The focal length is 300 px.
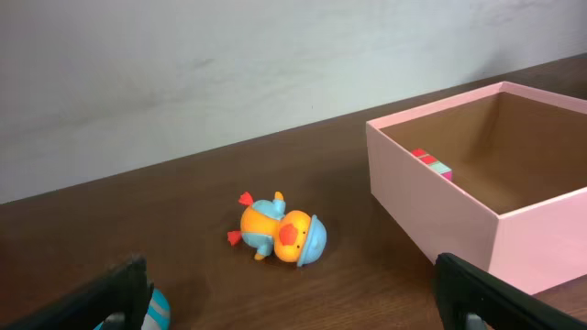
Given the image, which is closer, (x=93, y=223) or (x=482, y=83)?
(x=93, y=223)

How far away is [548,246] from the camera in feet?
0.680

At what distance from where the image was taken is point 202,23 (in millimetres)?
510

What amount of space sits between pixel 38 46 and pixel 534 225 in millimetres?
685

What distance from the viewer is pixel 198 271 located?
1.088 ft

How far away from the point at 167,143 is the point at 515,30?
763 mm

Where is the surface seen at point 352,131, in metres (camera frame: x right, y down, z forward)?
(0.109, -0.065, 0.562)

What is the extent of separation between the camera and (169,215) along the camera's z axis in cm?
43.8

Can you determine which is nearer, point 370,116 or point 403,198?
point 403,198

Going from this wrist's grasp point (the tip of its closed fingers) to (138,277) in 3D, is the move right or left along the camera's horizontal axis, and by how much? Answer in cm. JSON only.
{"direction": "left", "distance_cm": 4.6}

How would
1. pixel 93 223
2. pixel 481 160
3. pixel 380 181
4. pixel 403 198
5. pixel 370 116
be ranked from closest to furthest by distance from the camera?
pixel 403 198 → pixel 380 181 → pixel 481 160 → pixel 93 223 → pixel 370 116

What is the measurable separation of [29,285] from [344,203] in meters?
0.408

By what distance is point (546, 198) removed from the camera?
1.050 feet

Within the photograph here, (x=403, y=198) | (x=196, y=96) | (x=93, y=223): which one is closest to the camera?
(x=403, y=198)

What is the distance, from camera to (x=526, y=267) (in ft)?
0.700

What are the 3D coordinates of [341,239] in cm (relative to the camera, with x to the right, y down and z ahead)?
(5.2, 8.2, 33.2)

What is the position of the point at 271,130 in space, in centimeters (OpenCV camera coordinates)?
(-4.8, -7.4, 62.4)

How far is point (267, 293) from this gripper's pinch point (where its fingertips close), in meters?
0.217

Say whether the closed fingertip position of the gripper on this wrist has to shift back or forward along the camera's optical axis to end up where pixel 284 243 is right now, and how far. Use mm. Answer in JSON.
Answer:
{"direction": "forward", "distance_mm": 196}

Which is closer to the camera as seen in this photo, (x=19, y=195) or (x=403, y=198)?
(x=403, y=198)

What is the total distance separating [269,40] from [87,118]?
365 mm

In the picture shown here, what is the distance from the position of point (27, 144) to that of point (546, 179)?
31.87 inches

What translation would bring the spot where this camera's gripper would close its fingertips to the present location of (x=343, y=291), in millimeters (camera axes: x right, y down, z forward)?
(46, 83, 181)

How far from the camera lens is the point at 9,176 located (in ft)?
1.859

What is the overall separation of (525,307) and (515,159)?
14.96 inches

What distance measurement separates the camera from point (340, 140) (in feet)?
1.765

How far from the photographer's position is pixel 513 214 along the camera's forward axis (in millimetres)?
184
